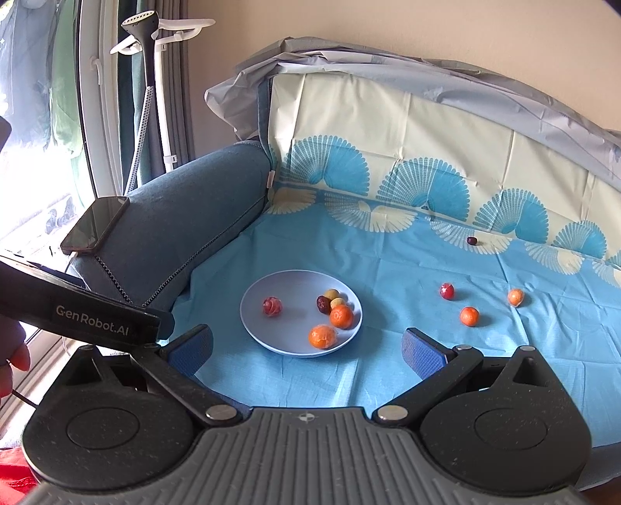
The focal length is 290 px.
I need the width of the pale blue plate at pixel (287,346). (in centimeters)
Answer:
It's about 19.6 cm across.
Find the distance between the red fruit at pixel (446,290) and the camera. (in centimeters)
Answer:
Around 51.2 cm.
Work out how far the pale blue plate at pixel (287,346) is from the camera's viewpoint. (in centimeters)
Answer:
Roughly 41.5 cm from the viewpoint.
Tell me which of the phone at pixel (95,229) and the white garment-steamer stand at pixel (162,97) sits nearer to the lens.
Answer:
The phone is the nearer one.
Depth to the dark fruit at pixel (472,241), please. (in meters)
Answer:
0.681 m, roughly.
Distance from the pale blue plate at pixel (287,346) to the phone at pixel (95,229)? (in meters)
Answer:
That's roughly 0.350 m.
